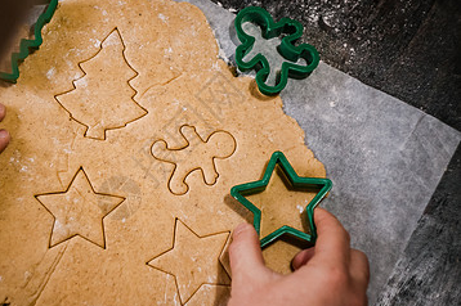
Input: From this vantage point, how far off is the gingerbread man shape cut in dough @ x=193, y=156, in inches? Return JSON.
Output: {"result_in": 17.1}
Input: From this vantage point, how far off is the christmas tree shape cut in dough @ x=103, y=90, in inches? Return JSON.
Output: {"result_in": 17.5}
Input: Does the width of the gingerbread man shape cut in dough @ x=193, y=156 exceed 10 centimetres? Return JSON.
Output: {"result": false}
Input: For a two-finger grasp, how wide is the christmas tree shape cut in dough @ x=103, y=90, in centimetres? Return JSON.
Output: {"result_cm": 6.6}
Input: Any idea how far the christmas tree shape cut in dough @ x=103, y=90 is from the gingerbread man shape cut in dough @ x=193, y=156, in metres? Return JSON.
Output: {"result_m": 0.096}
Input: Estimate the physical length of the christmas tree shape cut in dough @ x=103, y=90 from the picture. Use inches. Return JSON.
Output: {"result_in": 3.7}
